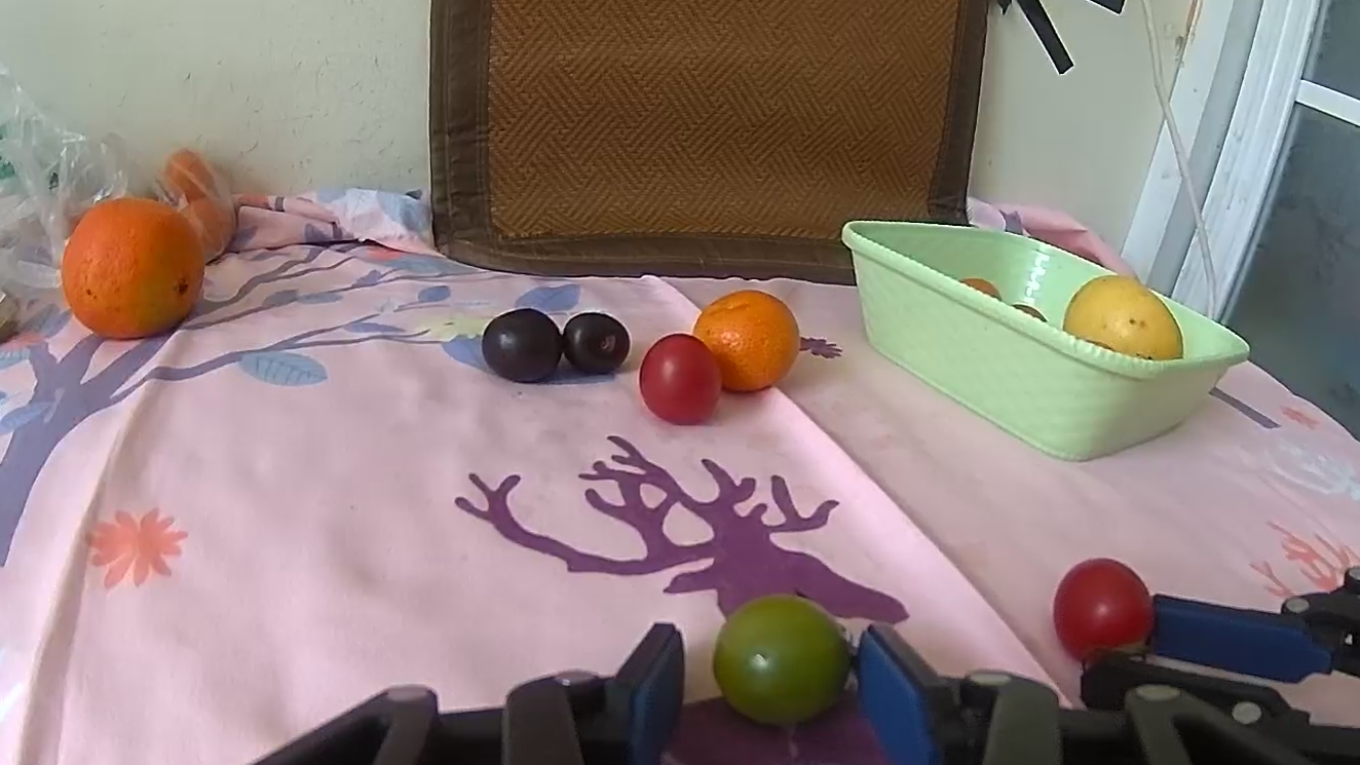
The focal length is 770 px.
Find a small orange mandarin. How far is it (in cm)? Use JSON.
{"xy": [750, 340], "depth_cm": 27.7}
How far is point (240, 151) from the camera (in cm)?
35.6
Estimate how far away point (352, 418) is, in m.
0.224
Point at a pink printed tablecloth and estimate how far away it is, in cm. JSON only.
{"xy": [303, 562], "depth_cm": 16.6}
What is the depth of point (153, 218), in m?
0.227
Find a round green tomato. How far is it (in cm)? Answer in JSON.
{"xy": [780, 657], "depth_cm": 14.6}
